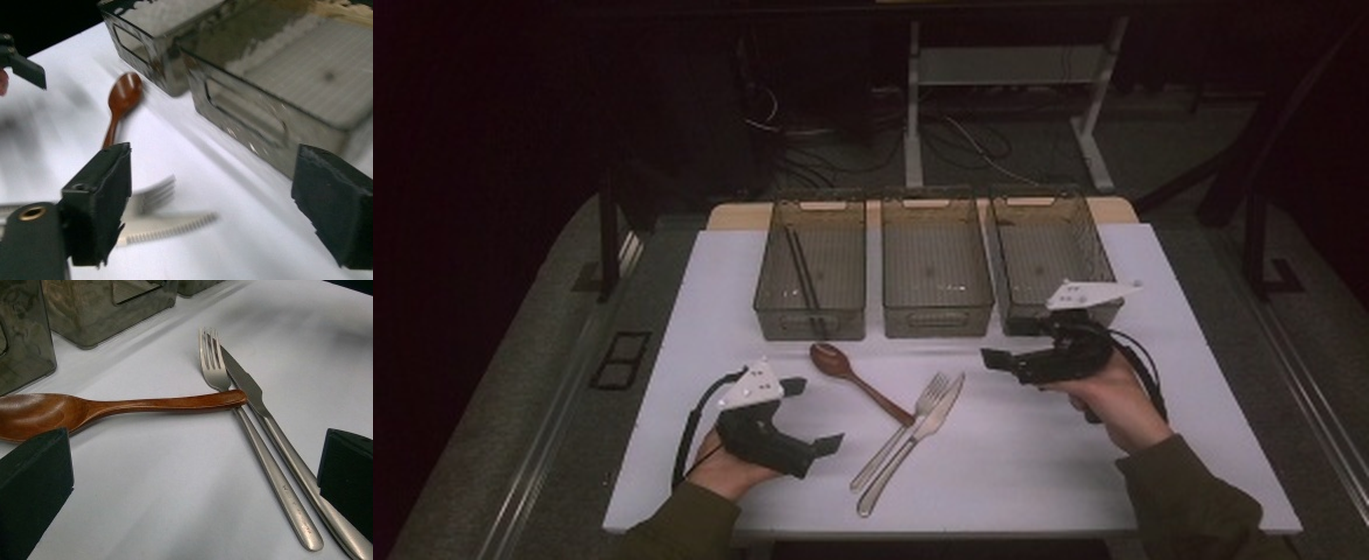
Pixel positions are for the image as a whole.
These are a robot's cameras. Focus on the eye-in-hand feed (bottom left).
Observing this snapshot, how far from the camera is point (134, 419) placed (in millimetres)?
183

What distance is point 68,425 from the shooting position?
0.157 metres

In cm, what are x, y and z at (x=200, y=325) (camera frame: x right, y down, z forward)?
(1.6, -10.9, 29.4)

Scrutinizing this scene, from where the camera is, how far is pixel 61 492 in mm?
72

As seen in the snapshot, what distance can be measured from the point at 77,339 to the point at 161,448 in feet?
0.426

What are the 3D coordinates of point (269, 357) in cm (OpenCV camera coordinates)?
(8.8, -6.6, 27.4)

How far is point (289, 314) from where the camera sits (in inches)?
14.15

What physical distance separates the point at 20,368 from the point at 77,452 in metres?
0.076

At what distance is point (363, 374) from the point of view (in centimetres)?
28.4

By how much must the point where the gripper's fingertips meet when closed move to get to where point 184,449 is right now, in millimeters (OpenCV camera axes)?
(-5, 13, 60)

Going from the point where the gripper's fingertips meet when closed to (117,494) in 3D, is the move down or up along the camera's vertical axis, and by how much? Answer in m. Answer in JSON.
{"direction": "down", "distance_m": 0.035}

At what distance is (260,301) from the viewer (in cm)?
37.2

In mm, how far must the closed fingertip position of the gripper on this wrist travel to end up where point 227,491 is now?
62

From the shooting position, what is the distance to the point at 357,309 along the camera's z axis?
0.410m

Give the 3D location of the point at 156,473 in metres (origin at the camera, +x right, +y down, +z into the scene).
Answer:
(-0.019, 0.033, 0.158)

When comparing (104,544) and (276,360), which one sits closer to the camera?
(104,544)

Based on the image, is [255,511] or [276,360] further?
[276,360]

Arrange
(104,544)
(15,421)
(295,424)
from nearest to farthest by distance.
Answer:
1. (104,544)
2. (15,421)
3. (295,424)

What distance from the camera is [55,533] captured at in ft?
0.405

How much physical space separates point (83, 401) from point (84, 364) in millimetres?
59

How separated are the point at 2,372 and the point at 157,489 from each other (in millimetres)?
130

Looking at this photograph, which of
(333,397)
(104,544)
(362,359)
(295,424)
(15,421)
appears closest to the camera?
(104,544)

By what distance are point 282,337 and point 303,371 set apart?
0.065 metres

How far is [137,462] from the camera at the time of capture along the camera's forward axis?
16.0cm

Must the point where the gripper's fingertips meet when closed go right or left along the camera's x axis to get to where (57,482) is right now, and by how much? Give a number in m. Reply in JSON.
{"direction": "left", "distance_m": 0.040}

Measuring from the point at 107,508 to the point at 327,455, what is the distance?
11.0 cm

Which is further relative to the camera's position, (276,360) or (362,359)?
(362,359)
